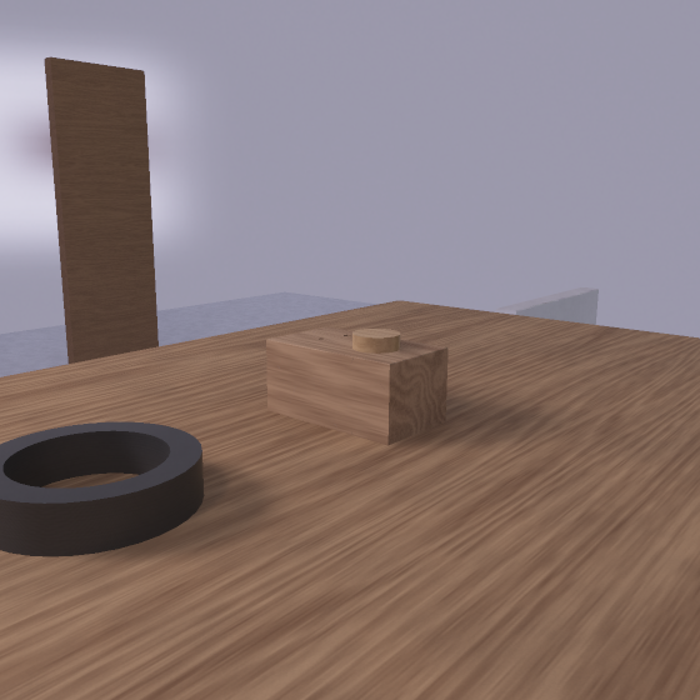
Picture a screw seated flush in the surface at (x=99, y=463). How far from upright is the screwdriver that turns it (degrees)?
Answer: 90
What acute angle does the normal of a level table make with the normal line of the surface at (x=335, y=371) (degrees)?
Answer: 90
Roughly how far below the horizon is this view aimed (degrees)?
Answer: 13
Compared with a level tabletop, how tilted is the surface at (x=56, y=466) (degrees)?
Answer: 90
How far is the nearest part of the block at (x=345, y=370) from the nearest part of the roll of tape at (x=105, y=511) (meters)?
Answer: 0.107
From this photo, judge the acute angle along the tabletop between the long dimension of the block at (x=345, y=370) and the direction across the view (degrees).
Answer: 41
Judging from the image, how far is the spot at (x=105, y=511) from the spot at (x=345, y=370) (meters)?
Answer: 0.185
